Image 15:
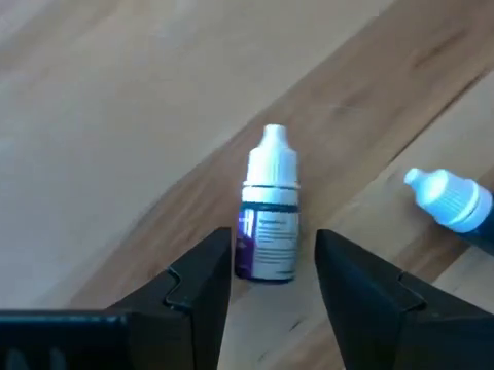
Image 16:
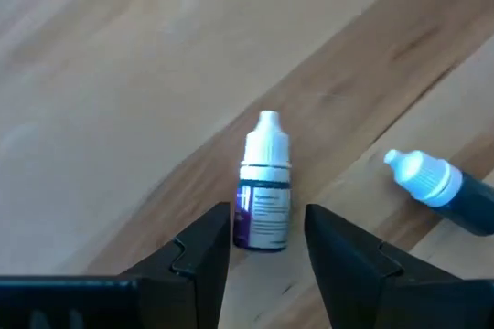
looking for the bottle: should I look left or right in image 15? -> right
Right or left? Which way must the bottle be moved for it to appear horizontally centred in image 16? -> left
